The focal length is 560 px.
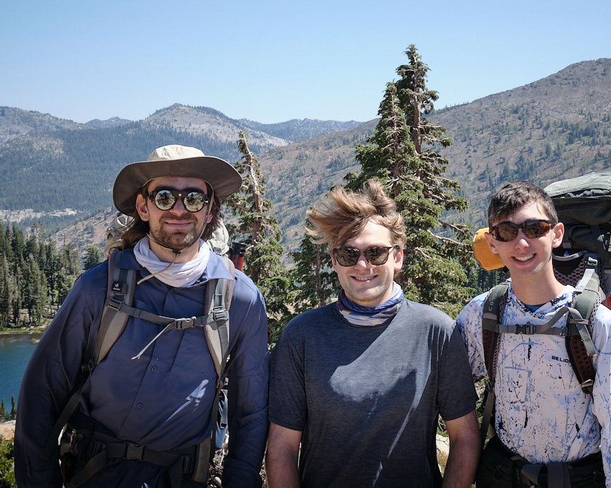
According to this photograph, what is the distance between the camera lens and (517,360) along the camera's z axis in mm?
3083

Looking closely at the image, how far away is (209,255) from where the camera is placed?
11.6 ft

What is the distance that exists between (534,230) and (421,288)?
1572cm

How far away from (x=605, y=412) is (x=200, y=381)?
2.20 m

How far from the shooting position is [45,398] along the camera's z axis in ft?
11.0

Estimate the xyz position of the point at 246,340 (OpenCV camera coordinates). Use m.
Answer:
(-0.35, 0.58, 3.40)

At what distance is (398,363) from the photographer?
10.2 ft

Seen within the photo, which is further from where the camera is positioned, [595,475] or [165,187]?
[165,187]

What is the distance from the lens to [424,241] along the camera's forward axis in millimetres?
17282

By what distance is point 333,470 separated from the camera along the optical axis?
3.08 m

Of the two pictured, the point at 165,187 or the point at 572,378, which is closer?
the point at 572,378

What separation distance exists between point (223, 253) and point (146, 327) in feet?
7.68

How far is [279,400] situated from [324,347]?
1.31 feet

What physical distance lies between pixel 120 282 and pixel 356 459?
166 cm

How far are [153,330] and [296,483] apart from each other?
3.90ft

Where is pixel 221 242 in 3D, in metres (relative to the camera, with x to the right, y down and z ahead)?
(-0.84, -0.02, 5.71)

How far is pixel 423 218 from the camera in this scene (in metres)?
16.9

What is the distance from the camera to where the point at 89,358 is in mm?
3396

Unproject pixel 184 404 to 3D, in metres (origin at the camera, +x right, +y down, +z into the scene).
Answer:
(-0.68, 0.91, 3.28)

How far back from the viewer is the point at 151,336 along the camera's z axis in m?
3.29

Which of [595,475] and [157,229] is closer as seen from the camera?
[595,475]
